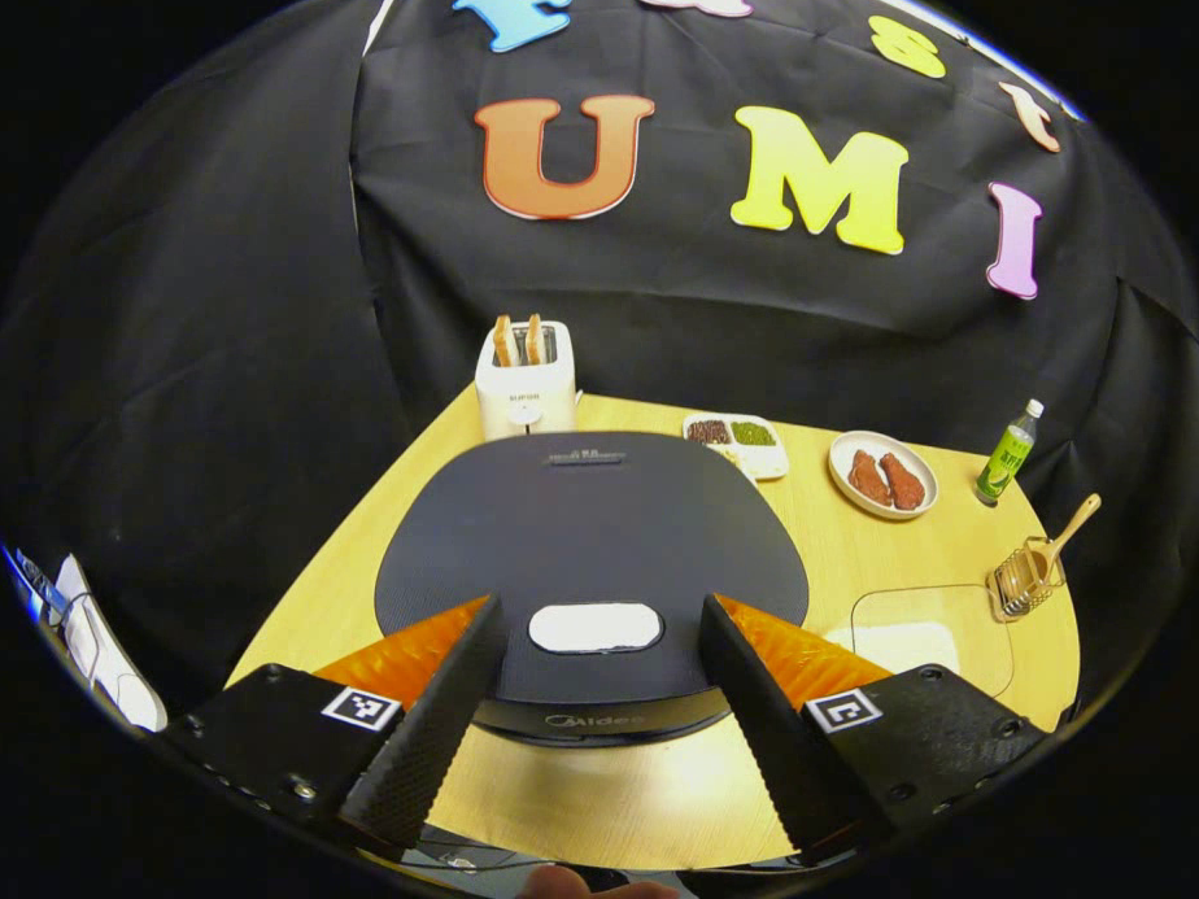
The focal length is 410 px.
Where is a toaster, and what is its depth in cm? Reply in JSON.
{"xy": [524, 395], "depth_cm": 44.7}
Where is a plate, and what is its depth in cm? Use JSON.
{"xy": [876, 443], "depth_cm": 59.1}
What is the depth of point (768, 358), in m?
0.721
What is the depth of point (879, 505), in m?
0.457
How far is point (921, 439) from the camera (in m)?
0.751
